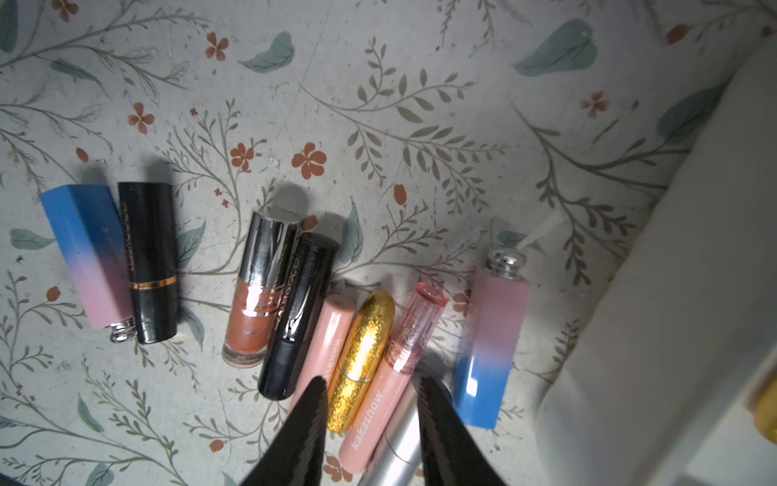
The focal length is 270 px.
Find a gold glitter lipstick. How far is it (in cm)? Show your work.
Location: (361, 357)
Edge pixels: (331, 432), (386, 291)
Size in pixels = sqrt((386 - 331)^2 + (432 - 291)^2) = 151 px
Actual size ≈ 7.9 cm
Depth = focal length * actual size / size in pixels = 270 * 7.9 / 151 = 14.1 cm
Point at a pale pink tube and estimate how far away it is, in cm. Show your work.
Location: (323, 337)
Edge pixels: (308, 349), (337, 359)
Size in pixels = sqrt((337 - 308)^2 + (359 - 349)^2) = 31 px
Actual size ≈ 1.6 cm
Depth = focal length * actual size / size in pixels = 270 * 1.6 / 31 = 13.9 cm
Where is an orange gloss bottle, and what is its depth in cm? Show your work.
Location: (257, 294)
Edge pixels: (241, 365), (278, 216)
Size in pixels = sqrt((278 - 241)^2 + (365 - 216)^2) = 154 px
Actual size ≈ 7.6 cm
Depth = focal length * actual size / size in pixels = 270 * 7.6 / 154 = 13.3 cm
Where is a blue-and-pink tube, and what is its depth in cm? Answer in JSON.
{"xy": [88, 252], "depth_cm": 13.7}
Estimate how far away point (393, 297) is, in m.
0.147
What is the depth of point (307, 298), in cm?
13.3
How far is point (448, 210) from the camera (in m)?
0.136
